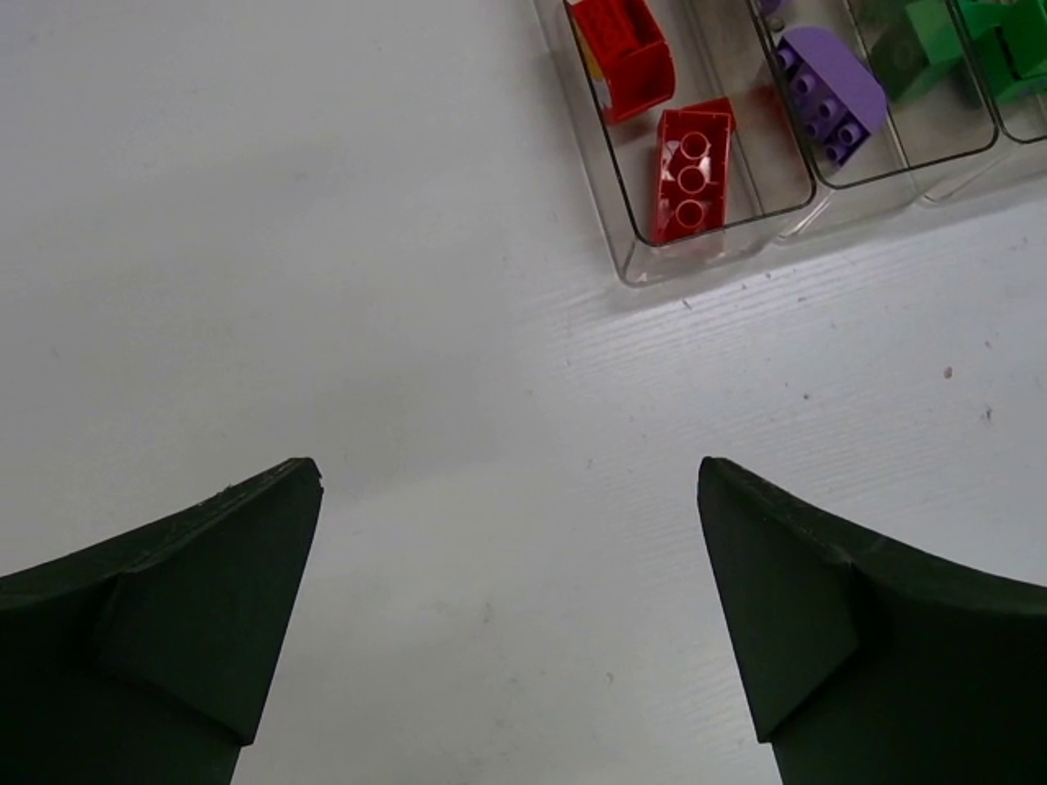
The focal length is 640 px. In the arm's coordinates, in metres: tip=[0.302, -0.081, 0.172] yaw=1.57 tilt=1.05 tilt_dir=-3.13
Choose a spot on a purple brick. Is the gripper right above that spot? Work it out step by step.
Purple brick: at (841, 105)
Where the gripper would land: (529, 490)
Offset right in the picture: about 0.148 m
Offset up in the picture: about 0.172 m
Picture right, in the arm's axes = (cos(yaw), sin(yaw)) = (cos(1.57), sin(1.57)) = (0.001, 1.000)
Picture up, in the arm's axes = (-sin(yaw), cos(yaw)) = (-1.000, 0.001)
Move = offset right * picture right + offset up * picture up = 0.148 * (0.001, 1.000) + 0.172 * (-1.000, 0.001) = (-0.172, 0.148) m
Target = tip + move = (0.302, -0.081) + (-0.172, 0.148) = (0.130, 0.067) m
Length of the move = sqrt((-0.172)^2 + 0.148^2) = 0.227 m
Lined up (within 0.02 m)? 0.227 >= 0.02, so no
